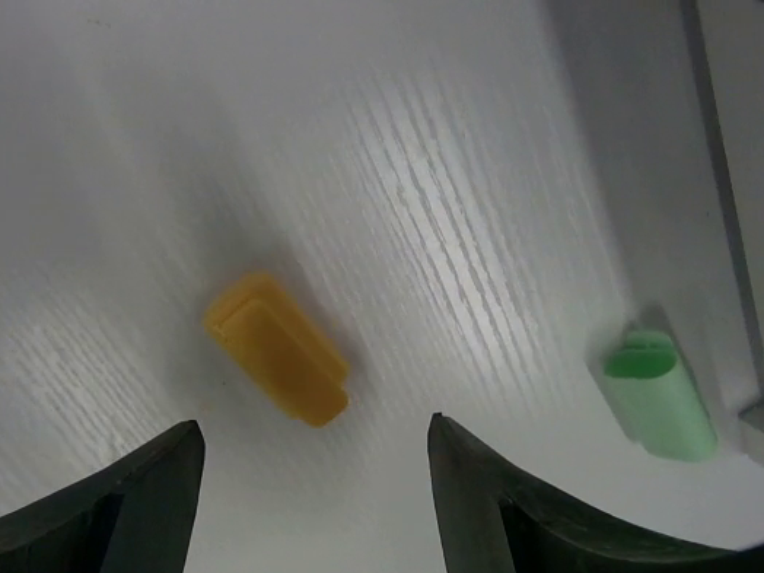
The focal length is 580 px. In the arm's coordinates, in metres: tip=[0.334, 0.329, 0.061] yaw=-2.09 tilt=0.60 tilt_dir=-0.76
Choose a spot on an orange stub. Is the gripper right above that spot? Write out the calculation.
Orange stub: pixel (255, 321)
Spot straight below the gripper: (308, 407)
Gap right in the picture ≈ -0.013 m
Gap up in the picture ≈ 0.027 m
Picture right, in the arm's axes = (cos(yaw), sin(yaw)) = (cos(-2.09), sin(-2.09)) = (-0.496, -0.868)
Picture up, in the arm's axes = (-sin(yaw), cos(yaw)) = (0.868, -0.496)
Move = gap right × picture right + gap up × picture up = -0.013 × (-0.496, -0.868) + 0.027 × (0.868, -0.496) = (0.030, -0.002) m
Goal = tip + move = (0.334, 0.329) + (0.030, -0.002) = (0.364, 0.327) m
Distance to move = √(0.030² + (-0.002)²) = 0.030 m
Lined up (within 0.02 m)? 0.030 ≥ 0.02, so no
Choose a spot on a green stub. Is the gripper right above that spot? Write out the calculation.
Green stub: pixel (651, 387)
Spot straight below the gripper: (308, 407)
Gap right in the picture ≈ 0.103 m
Gap up in the picture ≈ 0.000 m
Picture right, in the arm's axes = (cos(yaw), sin(yaw)) = (cos(-2.09), sin(-2.09)) = (-0.496, -0.868)
Picture up, in the arm's axes = (-sin(yaw), cos(yaw)) = (0.868, -0.496)
Move = gap right × picture right + gap up × picture up = 0.103 × (-0.496, -0.868) + 0.000 × (0.868, -0.496) = (-0.051, -0.089) m
Goal = tip + move = (0.334, 0.329) + (-0.051, -0.089) = (0.283, 0.240) m
Distance to move = √((-0.051)² + (-0.089)²) = 0.103 m
Lined up (within 0.02 m)? 0.103 ≥ 0.02, so no
